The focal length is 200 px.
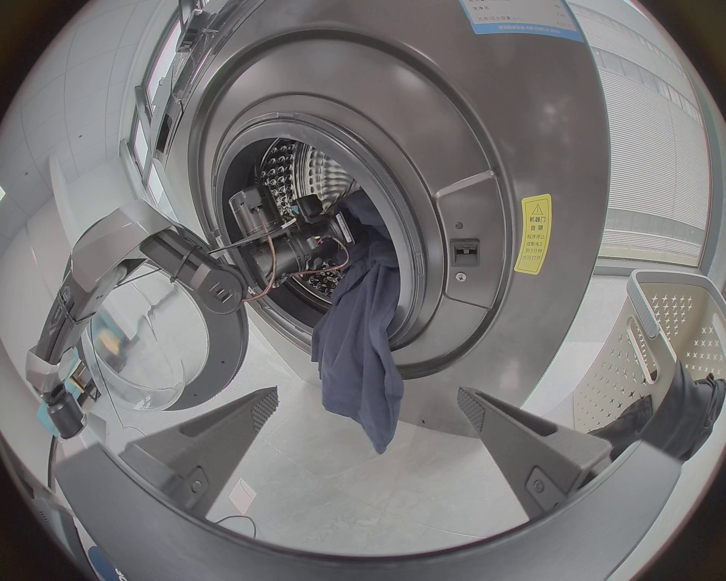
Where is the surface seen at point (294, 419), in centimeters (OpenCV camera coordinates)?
(-21.6, 40.3, 52.1)

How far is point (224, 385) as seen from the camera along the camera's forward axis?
1.225ft

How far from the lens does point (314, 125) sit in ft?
0.391

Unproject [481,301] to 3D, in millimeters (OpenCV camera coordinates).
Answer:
(98, 10, 148)

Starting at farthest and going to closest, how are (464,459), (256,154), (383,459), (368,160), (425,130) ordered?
(383,459) → (464,459) → (256,154) → (368,160) → (425,130)

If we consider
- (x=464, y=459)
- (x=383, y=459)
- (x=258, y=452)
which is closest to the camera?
(x=464, y=459)

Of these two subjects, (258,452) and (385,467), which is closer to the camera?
(385,467)

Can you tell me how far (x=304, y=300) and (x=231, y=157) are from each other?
273 mm

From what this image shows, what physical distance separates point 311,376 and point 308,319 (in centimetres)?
27.0

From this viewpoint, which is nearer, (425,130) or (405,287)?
(425,130)

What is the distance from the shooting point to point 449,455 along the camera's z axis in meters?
0.340

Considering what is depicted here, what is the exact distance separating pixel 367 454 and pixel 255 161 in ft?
2.063

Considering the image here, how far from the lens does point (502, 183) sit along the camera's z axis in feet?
0.300

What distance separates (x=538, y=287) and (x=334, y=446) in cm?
56.2

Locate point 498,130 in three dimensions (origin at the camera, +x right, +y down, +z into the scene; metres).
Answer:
(0.072, -0.085, 0.074)

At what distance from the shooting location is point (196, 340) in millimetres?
300

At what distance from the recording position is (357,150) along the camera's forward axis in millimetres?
121

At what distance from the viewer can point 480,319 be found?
0.158 meters

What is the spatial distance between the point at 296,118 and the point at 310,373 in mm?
548

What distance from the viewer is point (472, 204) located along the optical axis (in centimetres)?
11.0

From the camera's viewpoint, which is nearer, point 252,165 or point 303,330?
point 252,165

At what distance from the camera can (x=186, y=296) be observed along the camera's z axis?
284mm
